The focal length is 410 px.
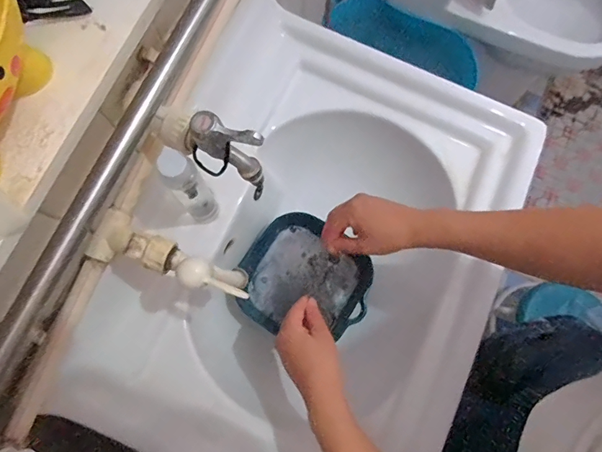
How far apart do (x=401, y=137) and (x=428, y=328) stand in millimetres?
285

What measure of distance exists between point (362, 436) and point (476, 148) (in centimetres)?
41.7

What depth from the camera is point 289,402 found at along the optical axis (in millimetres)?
525

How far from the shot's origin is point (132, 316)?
500 mm

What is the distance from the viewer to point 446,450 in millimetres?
464

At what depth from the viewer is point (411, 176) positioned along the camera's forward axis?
0.610m

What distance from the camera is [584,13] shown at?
1.222m

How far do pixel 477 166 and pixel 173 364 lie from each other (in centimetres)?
49.4

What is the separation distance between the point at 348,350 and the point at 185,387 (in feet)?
0.776

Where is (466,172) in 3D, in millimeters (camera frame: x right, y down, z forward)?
(238, -77, 585)

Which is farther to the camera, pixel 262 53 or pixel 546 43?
pixel 546 43

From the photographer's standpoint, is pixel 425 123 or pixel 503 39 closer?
pixel 425 123

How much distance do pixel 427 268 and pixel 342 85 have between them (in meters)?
0.302

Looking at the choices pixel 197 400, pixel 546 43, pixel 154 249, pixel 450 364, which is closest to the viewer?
pixel 154 249

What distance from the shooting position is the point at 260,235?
2.120ft

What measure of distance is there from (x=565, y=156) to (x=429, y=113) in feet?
3.770

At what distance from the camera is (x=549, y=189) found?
144.9 cm

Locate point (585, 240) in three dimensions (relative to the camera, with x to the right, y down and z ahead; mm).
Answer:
(245, 13, 351)

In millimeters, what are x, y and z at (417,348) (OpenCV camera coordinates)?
(172, 179, 599)

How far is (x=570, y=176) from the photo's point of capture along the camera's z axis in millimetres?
1440

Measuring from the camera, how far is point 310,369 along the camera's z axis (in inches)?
17.21

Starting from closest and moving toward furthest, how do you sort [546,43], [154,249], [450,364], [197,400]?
[154,249] < [197,400] < [450,364] < [546,43]

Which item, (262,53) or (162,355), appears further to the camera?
(262,53)
